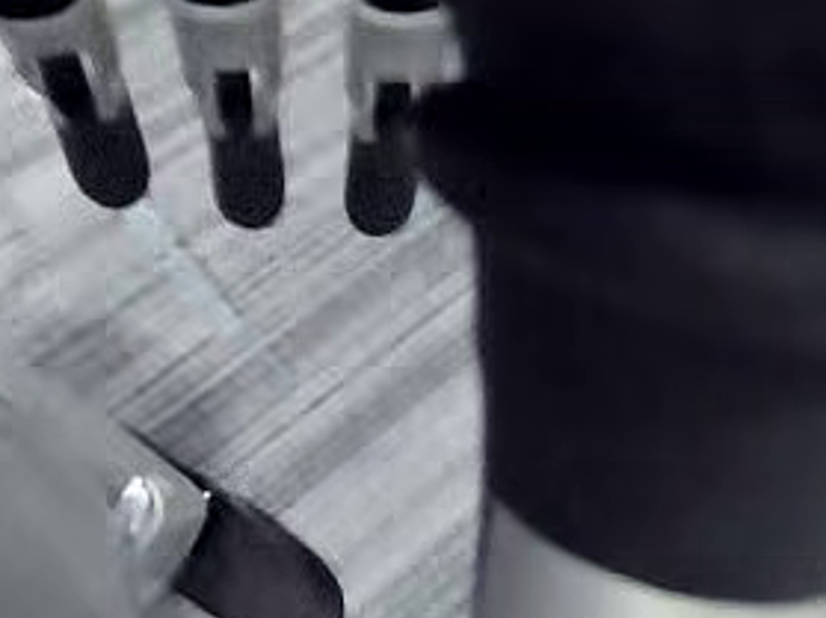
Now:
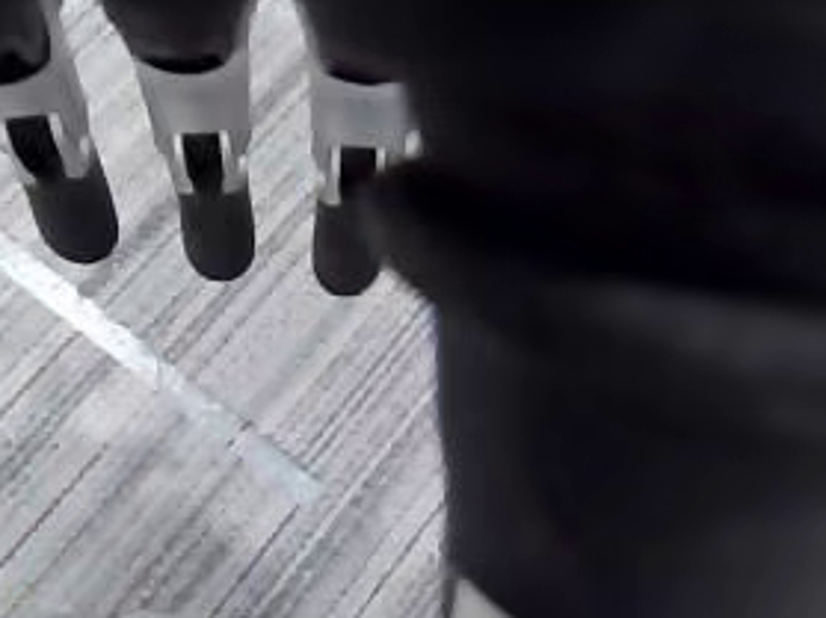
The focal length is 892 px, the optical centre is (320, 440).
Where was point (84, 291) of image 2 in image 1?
hidden
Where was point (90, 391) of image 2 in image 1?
[31, 167]
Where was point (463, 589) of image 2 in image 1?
on the gripper
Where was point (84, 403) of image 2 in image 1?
[22, 177]
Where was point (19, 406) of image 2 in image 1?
out of view
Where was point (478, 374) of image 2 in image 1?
on the gripper
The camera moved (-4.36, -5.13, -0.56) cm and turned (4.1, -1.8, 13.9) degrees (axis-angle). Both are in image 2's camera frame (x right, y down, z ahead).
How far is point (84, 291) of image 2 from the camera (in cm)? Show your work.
Match in image 1: hidden, so can't triangulate
Estimated depth ~ 58.3 cm
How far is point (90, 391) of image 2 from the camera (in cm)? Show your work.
Match in image 1: (31, 167)
Lens distortion: small
With the camera's turn undone = (31, 167) rotated by (-4.1, 1.8, -13.9) degrees = (18, 309)
Shift in y = 309 - 391 = -82 px
Pixels from centre = 309 - 440 = -131 px
Depth = (focal length * move down - pixels from centre * move ahead) / shift = (892 * (-5.13) - (-131) * (-0.56)) / (-82) = (-4575.96 - 73.36) / (-82) = -4649.32 / (-82) = 56.7 cm
